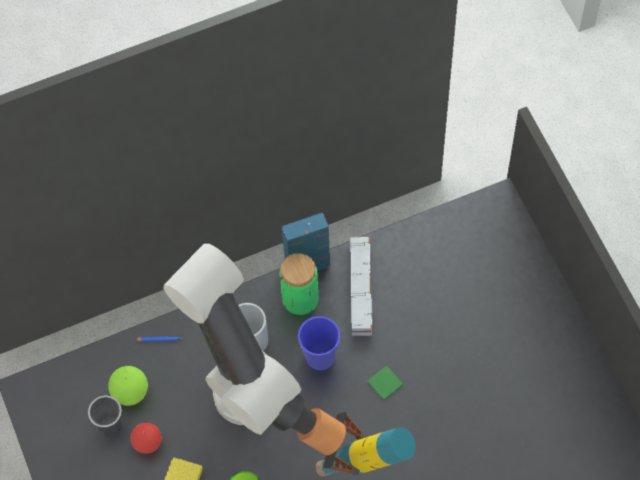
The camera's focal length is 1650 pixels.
d(the tile at 385,382, the cup at 106,415) - 0.57 m
point 441,312 ↔ the box at 308,239 distance - 0.33 m
the cup at 106,415 camera range - 3.33 m
